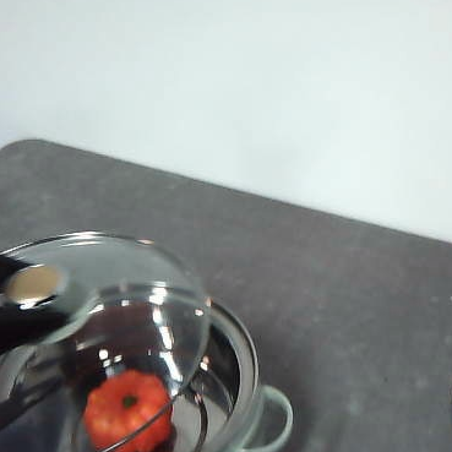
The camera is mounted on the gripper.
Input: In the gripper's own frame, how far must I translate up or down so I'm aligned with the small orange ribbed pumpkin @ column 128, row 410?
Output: Down by 0.212 m
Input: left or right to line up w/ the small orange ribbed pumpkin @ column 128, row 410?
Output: Left
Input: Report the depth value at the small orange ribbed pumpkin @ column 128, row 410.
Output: 0.494 m
